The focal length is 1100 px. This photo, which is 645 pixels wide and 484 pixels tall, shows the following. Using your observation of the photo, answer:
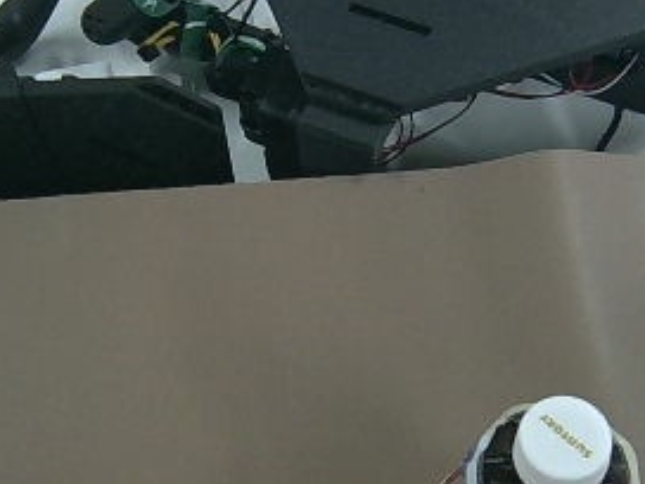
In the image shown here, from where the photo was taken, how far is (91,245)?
0.626m

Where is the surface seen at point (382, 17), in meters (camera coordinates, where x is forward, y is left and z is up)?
(0.668, -0.036, 0.133)

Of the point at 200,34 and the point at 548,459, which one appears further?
the point at 200,34

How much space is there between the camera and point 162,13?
740mm

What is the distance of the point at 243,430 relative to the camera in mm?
574

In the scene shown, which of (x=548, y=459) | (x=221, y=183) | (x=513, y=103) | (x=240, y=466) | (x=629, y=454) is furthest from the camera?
(x=513, y=103)

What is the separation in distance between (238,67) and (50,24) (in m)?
0.167

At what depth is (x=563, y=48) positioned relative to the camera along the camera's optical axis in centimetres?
65.0

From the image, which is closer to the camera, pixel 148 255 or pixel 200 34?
pixel 148 255

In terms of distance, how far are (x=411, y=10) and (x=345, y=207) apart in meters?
0.130

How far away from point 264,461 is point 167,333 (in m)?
0.091

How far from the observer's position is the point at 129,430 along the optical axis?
0.575 m

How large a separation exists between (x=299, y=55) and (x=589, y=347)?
0.238 metres

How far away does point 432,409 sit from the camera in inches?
22.72

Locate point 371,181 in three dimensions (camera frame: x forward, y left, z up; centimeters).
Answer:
(64.2, -2.8, 3.5)

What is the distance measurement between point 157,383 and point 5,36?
1.061 feet

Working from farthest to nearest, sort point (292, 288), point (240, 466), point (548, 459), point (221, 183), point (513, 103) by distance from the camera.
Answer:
point (513, 103) > point (221, 183) > point (292, 288) > point (240, 466) > point (548, 459)

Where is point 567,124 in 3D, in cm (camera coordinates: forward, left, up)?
(77.4, -17.1, 8.1)

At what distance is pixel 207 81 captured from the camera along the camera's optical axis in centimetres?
75.2

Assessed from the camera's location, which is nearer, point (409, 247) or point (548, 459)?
point (548, 459)

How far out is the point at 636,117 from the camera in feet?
2.564

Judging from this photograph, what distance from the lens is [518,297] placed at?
60.6 centimetres

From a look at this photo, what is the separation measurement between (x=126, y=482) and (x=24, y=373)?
3.34 inches
